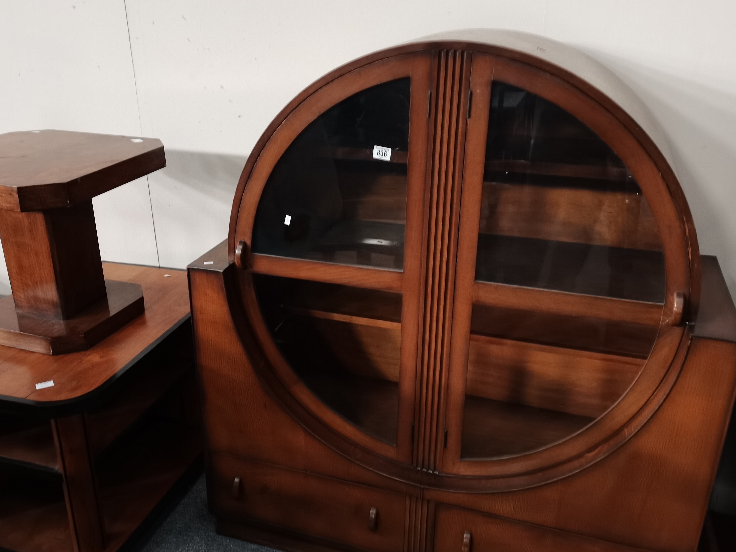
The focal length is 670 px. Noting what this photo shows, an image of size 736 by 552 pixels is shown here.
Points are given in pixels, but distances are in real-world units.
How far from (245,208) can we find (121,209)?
2.71 ft

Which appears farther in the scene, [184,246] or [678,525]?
[184,246]

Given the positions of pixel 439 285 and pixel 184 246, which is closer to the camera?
pixel 439 285

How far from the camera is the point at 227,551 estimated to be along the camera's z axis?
5.70ft

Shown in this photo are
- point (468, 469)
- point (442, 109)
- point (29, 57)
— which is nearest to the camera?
point (442, 109)

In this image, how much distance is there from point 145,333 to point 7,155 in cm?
54

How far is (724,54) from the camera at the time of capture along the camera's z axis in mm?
1496

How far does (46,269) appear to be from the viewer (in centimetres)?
155

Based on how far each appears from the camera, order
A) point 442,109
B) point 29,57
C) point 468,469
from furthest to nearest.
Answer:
point 29,57, point 468,469, point 442,109

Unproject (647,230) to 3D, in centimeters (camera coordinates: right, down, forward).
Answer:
(49, -8, 123)

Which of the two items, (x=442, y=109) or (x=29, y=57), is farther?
(x=29, y=57)

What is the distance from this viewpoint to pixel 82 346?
5.26ft

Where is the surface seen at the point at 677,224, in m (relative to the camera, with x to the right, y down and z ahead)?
(0.53, -0.09, 1.20)

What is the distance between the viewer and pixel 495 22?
1584 mm

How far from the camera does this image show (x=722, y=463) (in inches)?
70.1

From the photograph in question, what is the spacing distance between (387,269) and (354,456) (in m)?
0.46

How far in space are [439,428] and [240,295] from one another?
0.53 meters

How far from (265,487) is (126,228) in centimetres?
95

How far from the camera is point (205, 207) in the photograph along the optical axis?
198 centimetres

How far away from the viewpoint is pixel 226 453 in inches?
65.6

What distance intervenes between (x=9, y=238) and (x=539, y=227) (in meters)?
1.19

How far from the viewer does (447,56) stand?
3.95ft

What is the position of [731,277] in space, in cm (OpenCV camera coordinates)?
(86, 1, 166)
